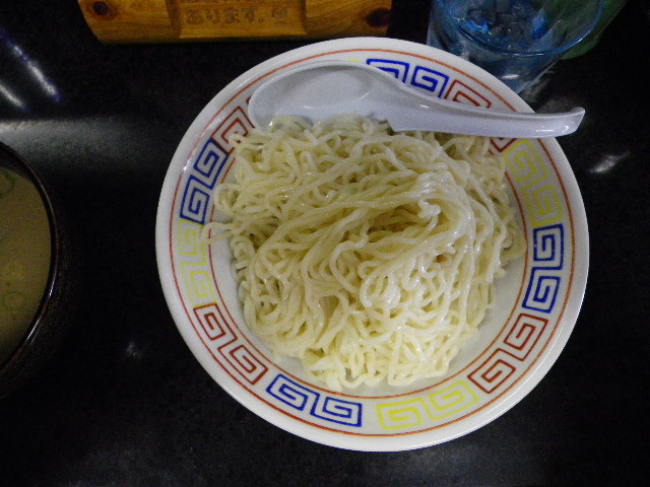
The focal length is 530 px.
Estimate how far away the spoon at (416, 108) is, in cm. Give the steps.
Edge pixels: (252, 94), (584, 110)
Actual size across the line of sight ≈ 17.5 cm
Size in the image = √((584 − 252)² + (110 − 94)²) = 332 px
Depth = focal length × actual size ÷ size in the image = 530 × 17.5 ÷ 332 = 27.9 cm
